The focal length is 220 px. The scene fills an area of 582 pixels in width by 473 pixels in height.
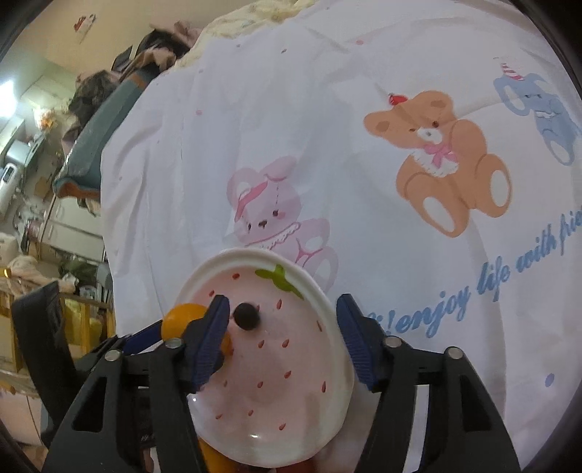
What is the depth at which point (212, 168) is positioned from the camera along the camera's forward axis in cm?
26.0

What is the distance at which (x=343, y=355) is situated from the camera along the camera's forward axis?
0.414ft

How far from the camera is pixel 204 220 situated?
0.24m

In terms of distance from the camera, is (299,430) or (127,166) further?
(127,166)

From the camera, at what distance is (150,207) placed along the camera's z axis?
311 millimetres

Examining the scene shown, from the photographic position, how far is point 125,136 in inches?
14.35

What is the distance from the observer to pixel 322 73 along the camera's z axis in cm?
21.0

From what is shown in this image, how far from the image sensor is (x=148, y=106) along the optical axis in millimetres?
396

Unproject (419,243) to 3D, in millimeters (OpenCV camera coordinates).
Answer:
(88, 1, 126)

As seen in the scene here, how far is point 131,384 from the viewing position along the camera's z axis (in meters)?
0.06

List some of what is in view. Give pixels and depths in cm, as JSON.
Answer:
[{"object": "dark fruit", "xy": [246, 316], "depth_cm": 17.7}, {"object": "plate", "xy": [291, 418], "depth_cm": 14.0}, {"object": "orange", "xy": [178, 320], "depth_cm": 16.2}]

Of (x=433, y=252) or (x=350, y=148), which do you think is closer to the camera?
(x=433, y=252)

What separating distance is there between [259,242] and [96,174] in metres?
0.41

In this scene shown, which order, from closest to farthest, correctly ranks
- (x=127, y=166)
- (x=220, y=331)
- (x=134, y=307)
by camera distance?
(x=220, y=331)
(x=134, y=307)
(x=127, y=166)

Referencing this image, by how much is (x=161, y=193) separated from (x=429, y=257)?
0.35m

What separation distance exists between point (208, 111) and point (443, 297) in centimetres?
35.7

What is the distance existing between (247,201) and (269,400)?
0.618 ft

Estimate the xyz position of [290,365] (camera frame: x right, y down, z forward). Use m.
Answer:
(0.006, 0.098, 0.159)
